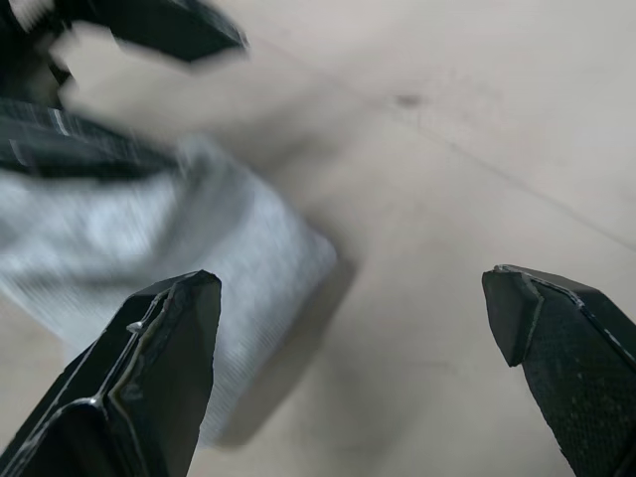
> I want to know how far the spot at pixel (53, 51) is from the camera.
about 14 centimeters
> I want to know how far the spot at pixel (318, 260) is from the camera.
about 15 centimeters
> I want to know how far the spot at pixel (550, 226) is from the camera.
about 15 centimeters
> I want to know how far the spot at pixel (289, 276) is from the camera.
about 15 centimeters
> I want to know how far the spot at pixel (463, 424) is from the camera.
about 11 centimeters
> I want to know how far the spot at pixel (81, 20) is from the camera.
about 15 centimeters
